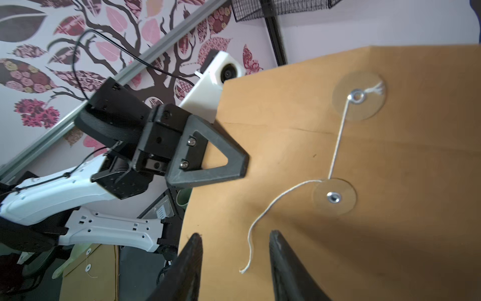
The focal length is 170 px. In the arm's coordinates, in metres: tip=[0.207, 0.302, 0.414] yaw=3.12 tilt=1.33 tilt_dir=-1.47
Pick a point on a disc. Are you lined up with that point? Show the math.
Disc: pixel (334, 197)
Going straight down, the gripper lands at: (253, 257)
Offset right in the image ~ 0.057 m
Offset up in the image ~ 0.013 m
Image right, in the arm's axes = (cos(yaw), sin(yaw)) = (cos(3.12), sin(3.12)) = (-1.000, 0.022)
Image up, in the arm's axes = (-sin(yaw), cos(yaw)) = (-0.022, -1.000)
Move = offset right * image right + offset up * image up = 0.057 * (-1.000, 0.022) + 0.013 * (-0.022, -1.000) = (-0.057, -0.012) m
Target = tip + move = (0.207, 0.302) + (-0.057, -0.012) = (0.150, 0.290) m
Length of the move = sqrt((-0.057)**2 + (-0.012)**2) = 0.058 m
Lined up (within 0.02 m)? 0.058 >= 0.02, so no
